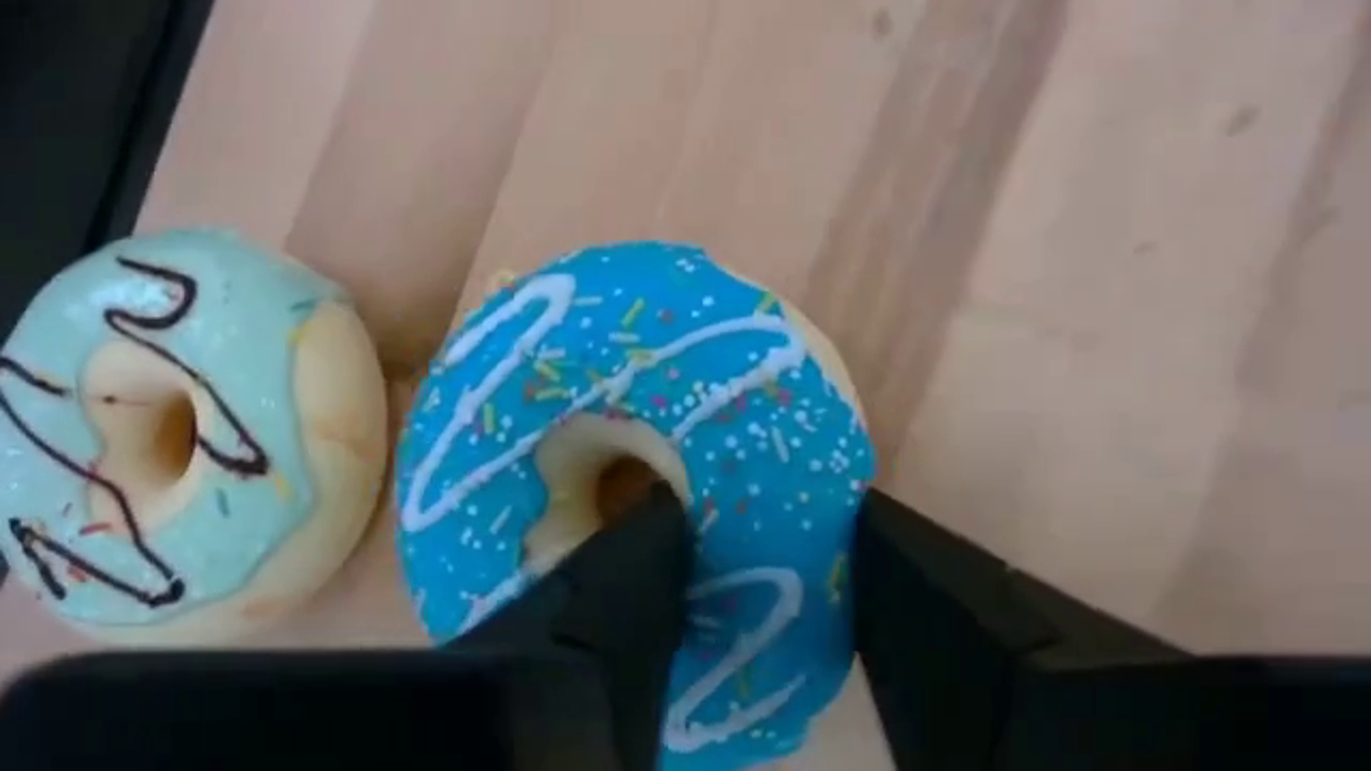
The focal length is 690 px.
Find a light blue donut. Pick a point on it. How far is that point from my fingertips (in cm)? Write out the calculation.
Where the fingertips would meet: at (756, 506), depth ≈ 10.9 cm
Light blue donut: at (183, 292), depth ≈ 12.2 cm
Forward = object depth - fingertip depth = 12.2 - 10.9 = 1.3 cm
Right of the fingertips ≈ -10.1 cm
Down from the fingertips ≈ -3.6 cm
Straight-line distance = √(forward² + right² + down²) = √(1.3² + (-10.1)² + (-3.6)²) = 10.8 cm
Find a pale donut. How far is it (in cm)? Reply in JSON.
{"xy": [249, 532], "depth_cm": 11.9}
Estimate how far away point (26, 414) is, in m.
0.127
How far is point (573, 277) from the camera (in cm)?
9.8
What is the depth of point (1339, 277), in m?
0.105
